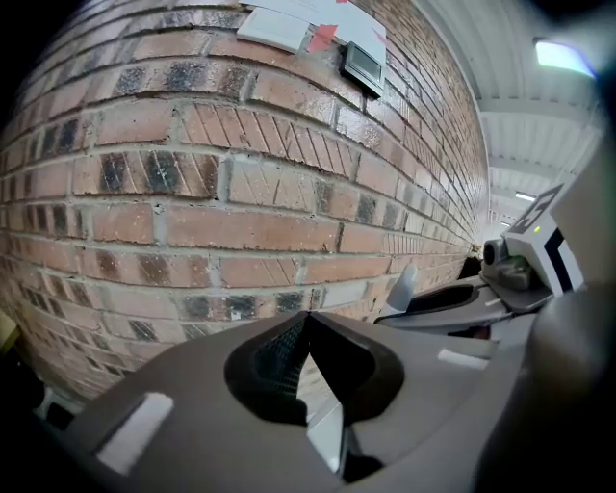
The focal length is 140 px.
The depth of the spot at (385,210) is 268 millimetres.
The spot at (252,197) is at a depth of 163 millimetres.
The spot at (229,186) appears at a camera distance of 147 millimetres.
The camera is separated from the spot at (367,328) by 74 millimetres.
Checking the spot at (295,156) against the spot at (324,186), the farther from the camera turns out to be the spot at (324,186).
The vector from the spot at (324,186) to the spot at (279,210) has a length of 74 millimetres.
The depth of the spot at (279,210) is 182 millimetres.
